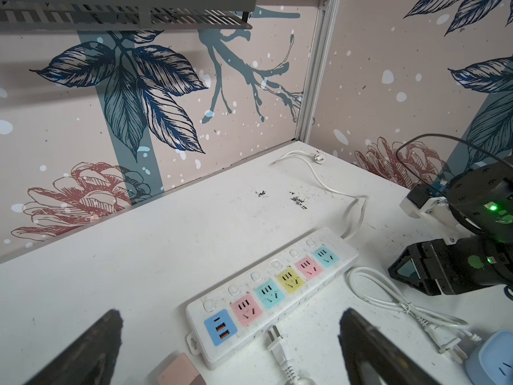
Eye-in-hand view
Quick one, camera's view: which side of the white power strip is farther from the gripper, left or right?
[A] right [B] left
A
Scanning the image from right to left, would you reach the white power strip after or before the gripper?
[A] before [B] after
A
After a horizontal flip of this photo, the loose white two-pin plug would be on which side of the gripper: left or right?
[A] right [B] left
B
Scanning the image right to left, which of the pink adapter or the loose white two-pin plug would the arm reach last?
[A] the pink adapter [B] the loose white two-pin plug
A
